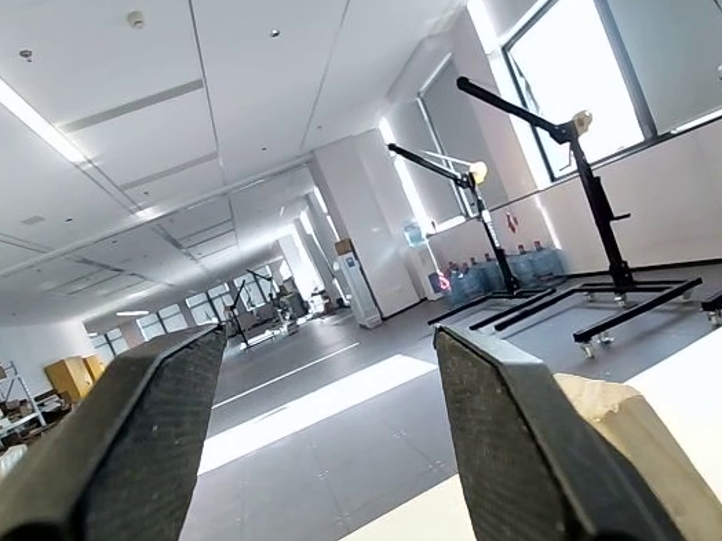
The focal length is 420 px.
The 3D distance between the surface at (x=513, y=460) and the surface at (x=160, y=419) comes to 57 mm.
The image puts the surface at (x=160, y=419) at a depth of 66 mm.
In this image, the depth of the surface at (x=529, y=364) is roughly 74 mm.
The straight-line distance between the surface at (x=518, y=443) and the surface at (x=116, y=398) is 61 mm.
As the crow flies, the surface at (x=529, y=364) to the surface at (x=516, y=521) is 25 mm.
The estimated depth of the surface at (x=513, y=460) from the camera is 64 mm.
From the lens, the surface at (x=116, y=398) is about 60 mm away.
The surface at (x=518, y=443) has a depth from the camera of 63 mm.
